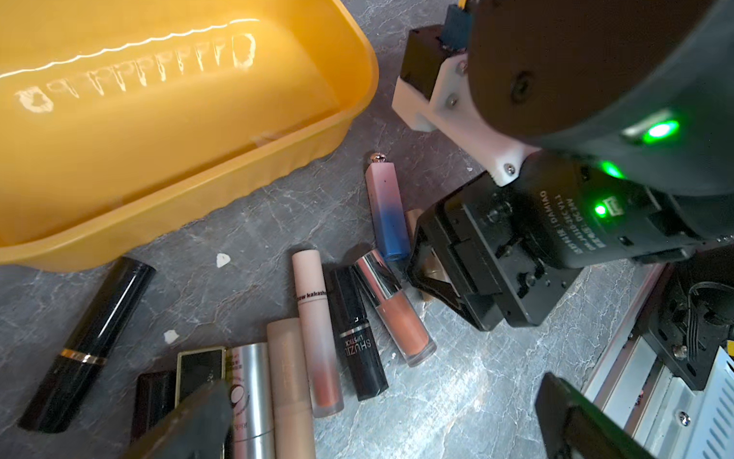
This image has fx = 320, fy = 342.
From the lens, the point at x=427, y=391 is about 228 millimeters away.
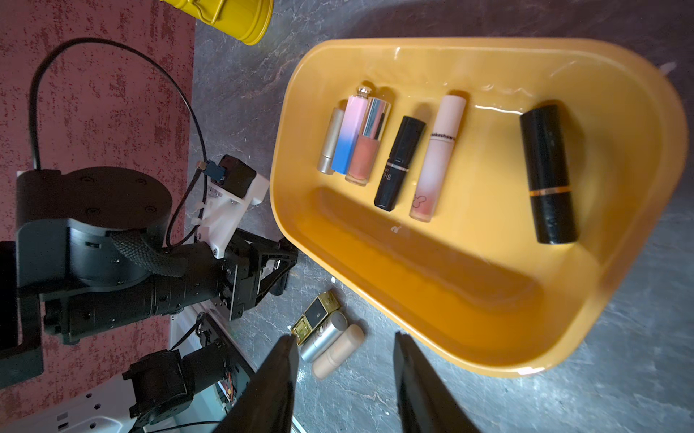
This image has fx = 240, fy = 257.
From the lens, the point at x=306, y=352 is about 295 millimeters away.
